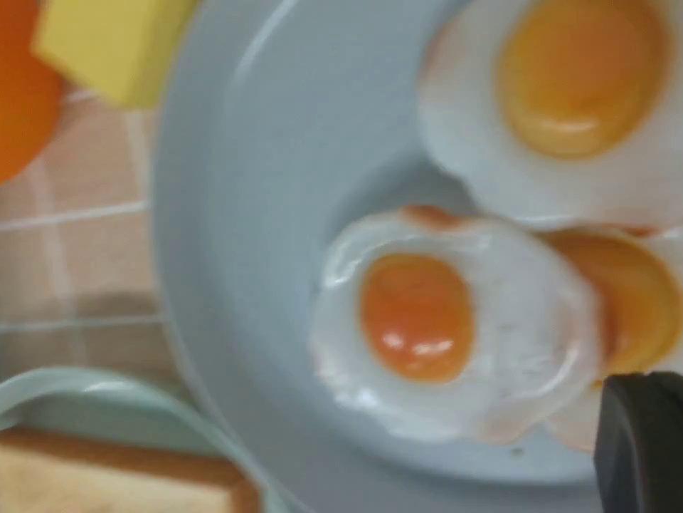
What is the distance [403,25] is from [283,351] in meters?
0.102

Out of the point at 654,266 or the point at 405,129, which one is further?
the point at 405,129

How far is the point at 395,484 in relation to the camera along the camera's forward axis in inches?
7.55

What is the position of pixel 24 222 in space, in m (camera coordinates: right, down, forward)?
(-0.116, -0.012, 0.249)

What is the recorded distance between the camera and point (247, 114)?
0.192 m

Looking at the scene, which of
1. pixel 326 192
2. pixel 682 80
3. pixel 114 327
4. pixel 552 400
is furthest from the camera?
pixel 114 327

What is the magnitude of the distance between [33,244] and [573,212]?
0.195m

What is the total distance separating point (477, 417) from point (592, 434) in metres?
0.030

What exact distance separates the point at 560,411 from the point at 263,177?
0.107 m

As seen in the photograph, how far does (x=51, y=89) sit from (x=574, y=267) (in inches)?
6.78

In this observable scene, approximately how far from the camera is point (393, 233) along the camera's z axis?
177 mm

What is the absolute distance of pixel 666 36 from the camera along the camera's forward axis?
5.35 inches

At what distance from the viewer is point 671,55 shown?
0.449ft

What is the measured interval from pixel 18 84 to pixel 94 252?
0.061 meters

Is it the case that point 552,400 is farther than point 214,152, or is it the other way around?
point 214,152

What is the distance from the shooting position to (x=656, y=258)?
14.7 centimetres

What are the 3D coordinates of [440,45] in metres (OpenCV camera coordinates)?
(0.025, -0.054, 0.165)

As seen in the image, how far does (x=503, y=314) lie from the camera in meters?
0.160

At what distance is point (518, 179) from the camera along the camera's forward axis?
0.520ft

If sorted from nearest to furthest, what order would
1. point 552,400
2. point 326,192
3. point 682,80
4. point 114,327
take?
point 682,80 → point 552,400 → point 326,192 → point 114,327

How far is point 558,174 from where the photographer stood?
15.2 centimetres

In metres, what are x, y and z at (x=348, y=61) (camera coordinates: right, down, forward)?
(0.002, -0.053, 0.178)
